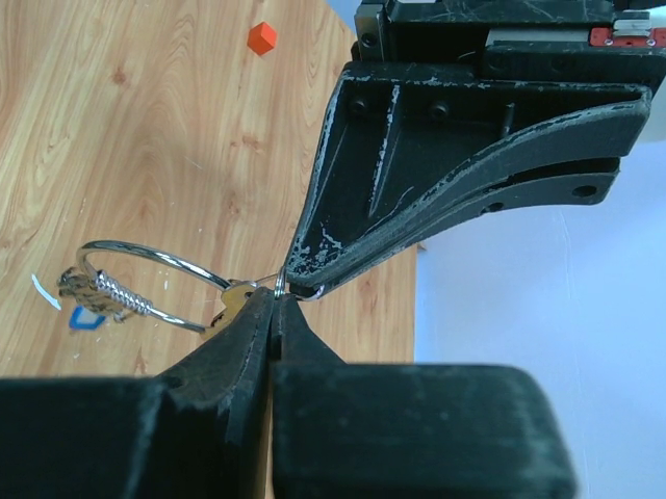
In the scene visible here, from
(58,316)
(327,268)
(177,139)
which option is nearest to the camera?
(327,268)

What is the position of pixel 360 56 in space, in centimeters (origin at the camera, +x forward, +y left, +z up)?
(17.0, -1.0, 7.3)

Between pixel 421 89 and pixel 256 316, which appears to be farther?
pixel 421 89

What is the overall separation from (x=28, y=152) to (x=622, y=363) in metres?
0.726

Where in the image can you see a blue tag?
(85, 318)

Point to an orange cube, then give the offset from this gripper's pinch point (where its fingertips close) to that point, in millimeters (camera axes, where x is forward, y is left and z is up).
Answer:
(261, 38), offset (393, 69, 277)

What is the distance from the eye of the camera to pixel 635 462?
0.587 m

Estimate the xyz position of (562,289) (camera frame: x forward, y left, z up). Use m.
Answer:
(0.699, -0.341, -0.060)

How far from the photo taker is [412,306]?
80.0cm

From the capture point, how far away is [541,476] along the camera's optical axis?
3.1cm

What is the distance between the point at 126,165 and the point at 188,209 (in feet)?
0.245

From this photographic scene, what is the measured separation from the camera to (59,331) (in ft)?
1.067

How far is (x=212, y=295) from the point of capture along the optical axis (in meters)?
0.450

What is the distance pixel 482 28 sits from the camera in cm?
15.0

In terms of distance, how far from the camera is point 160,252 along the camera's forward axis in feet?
1.300

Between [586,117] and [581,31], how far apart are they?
0.027 meters

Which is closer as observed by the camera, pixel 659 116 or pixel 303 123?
pixel 659 116

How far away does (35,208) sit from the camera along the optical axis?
323 mm

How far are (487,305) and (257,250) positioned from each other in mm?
426
